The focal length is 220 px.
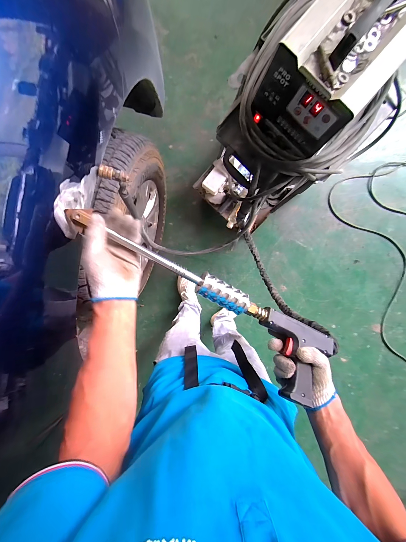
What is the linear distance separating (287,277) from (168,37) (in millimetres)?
1440

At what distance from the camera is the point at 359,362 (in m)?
1.362

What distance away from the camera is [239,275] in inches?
52.66

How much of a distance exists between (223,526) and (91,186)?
491mm

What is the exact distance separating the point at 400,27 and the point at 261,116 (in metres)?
0.276

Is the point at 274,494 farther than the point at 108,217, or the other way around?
the point at 108,217

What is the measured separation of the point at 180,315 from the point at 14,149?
868 mm

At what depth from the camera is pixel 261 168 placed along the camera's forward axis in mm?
609

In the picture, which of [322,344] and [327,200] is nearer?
[322,344]

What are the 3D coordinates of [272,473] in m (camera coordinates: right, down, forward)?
(0.077, 0.226, 0.243)

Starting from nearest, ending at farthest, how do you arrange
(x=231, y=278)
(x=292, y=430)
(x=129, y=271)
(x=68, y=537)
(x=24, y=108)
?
(x=68, y=537) → (x=129, y=271) → (x=24, y=108) → (x=292, y=430) → (x=231, y=278)

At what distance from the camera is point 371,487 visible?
0.324 meters

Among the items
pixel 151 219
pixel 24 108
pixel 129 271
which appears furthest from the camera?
pixel 151 219

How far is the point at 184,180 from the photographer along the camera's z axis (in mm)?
1239

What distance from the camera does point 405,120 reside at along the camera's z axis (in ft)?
3.645

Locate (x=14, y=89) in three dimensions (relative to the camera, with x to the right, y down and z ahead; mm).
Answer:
(-346, -334, 401)

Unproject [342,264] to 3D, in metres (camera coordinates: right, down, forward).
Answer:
(0.833, -0.040, 1.301)

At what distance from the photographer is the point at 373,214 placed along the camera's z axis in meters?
1.248

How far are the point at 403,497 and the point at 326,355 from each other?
84.07 inches

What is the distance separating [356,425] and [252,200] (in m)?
1.759

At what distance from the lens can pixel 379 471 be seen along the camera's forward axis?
34.0 cm

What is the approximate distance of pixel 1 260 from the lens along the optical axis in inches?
18.60

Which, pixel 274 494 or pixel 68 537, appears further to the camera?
pixel 274 494
